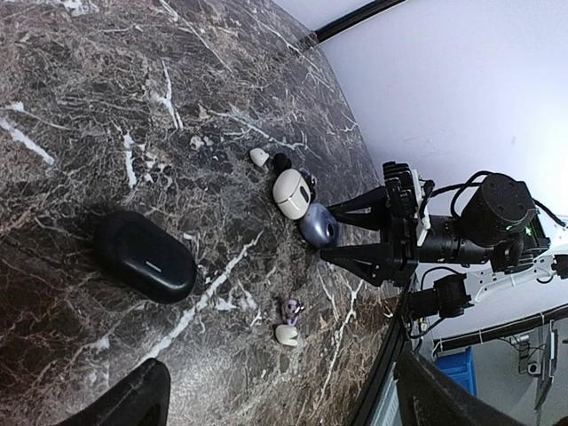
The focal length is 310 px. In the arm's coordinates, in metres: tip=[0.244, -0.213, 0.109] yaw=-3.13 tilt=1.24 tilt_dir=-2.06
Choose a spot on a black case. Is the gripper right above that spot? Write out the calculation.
Black case: pixel (135, 248)
Where the gripper would land: (140, 370)
Offset right in the picture ≈ -0.025 m
Offset up in the picture ≈ 0.059 m
Picture right, in the arm's axes = (cos(yaw), sin(yaw)) = (cos(-3.13), sin(-3.13)) = (-1.000, -0.012)
Picture up, in the arm's axes = (-sin(yaw), cos(yaw)) = (0.012, -1.000)
Move = offset right * picture right + offset up * picture up = -0.025 * (-1.000, -0.012) + 0.059 * (0.012, -1.000) = (0.026, -0.059) m
Target = tip + move = (0.244, -0.213) + (0.026, -0.059) = (0.270, -0.272) m
Distance to move = sqrt(0.026^2 + (-0.059)^2) = 0.064 m
Lined up (within 0.02 m)? 0.064 >= 0.02, so no
